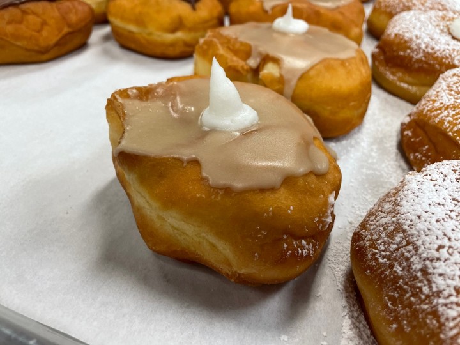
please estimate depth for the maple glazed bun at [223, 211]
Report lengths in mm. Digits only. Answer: 227
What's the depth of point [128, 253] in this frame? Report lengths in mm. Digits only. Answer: 254
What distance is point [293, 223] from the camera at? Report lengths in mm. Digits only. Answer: 229
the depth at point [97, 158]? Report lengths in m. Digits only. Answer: 0.300
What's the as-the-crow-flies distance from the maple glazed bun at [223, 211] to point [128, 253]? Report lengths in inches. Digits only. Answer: 2.0
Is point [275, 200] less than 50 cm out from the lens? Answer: Yes.
